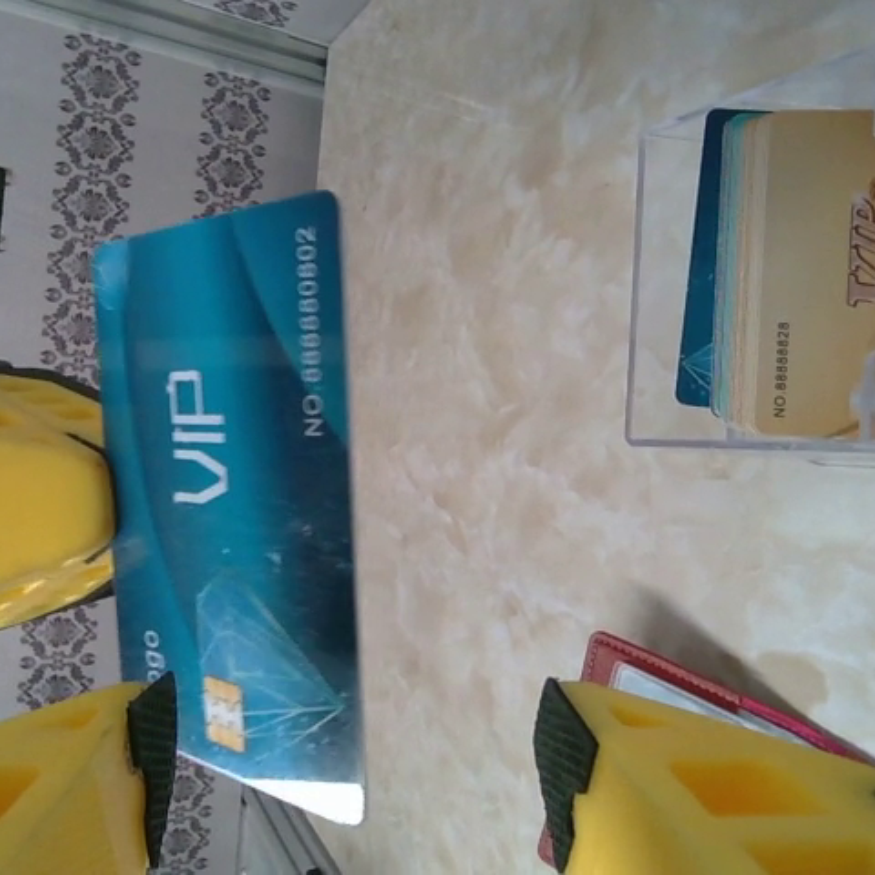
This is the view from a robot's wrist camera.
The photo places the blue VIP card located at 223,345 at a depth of 10.2cm.
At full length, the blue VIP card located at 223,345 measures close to 8.3cm.
